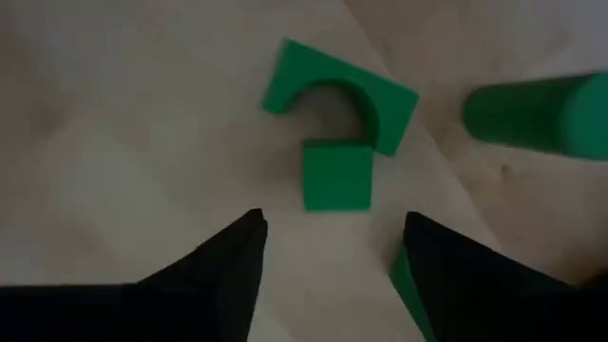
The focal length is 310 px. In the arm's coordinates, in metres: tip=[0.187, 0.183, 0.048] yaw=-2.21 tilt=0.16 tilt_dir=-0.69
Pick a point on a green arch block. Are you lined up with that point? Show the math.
Green arch block: at (350, 75)
Spot straight below the gripper: (330, 204)
Offset right in the image ≈ 0.007 m
Offset up in the image ≈ 0.053 m
Image right, in the arm's axes = (cos(yaw), sin(yaw)) = (cos(-2.21), sin(-2.21)) = (-0.597, -0.803)
Image up, in the arm's axes = (-sin(yaw), cos(yaw)) = (0.803, -0.597)
Move = offset right × image right + offset up × image up = 0.007 × (-0.597, -0.803) + 0.053 × (0.803, -0.597) = (0.038, -0.037) m
New position = tip + move = (0.187, 0.183) + (0.038, -0.037) = (0.225, 0.146) m
Length of the move = √(0.038² + (-0.037)²) = 0.053 m
Lined up (within 0.02 m)? 0.053 ≥ 0.02, so no
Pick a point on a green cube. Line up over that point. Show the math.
Green cube: at (336, 175)
Spot straight below the gripper: (330, 204)
Offset right in the image ≈ 0.003 m
Offset up in the image ≈ 0.013 m
Image right, in the arm's axes = (cos(yaw), sin(yaw)) = (cos(-2.21), sin(-2.21)) = (-0.597, -0.803)
Image up, in the arm's axes = (-sin(yaw), cos(yaw)) = (0.803, -0.597)
Move = offset right × image right + offset up × image up = 0.003 × (-0.597, -0.803) + 0.013 × (0.803, -0.597) = (0.009, -0.010) m
New position = tip + move = (0.187, 0.183) + (0.009, -0.010) = (0.196, 0.173) m
Length of the move = √(0.009² + (-0.010)²) = 0.013 m
Lined up before moving (within 0.02 m)? 0.013 < 0.02, so yes
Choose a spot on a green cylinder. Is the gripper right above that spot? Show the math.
Green cylinder: at (537, 116)
Spot straight below the gripper: (330, 204)
Offset right in the image ≈ 0.073 m
Offset up in the image ≈ 0.038 m
Image right, in the arm's axes = (cos(yaw), sin(yaw)) = (cos(-2.21), sin(-2.21)) = (-0.597, -0.803)
Image up, in the arm's axes = (-sin(yaw), cos(yaw)) = (0.803, -0.597)
Move = offset right × image right + offset up × image up = 0.073 × (-0.597, -0.803) + 0.038 × (0.803, -0.597) = (-0.013, -0.081) m
New position = tip + move = (0.187, 0.183) + (-0.013, -0.081) = (0.174, 0.102) m
Length of the move = √((-0.013)² + (-0.081)²) = 0.082 m
Lined up (within 0.02 m)? 0.082 ≥ 0.02, so no
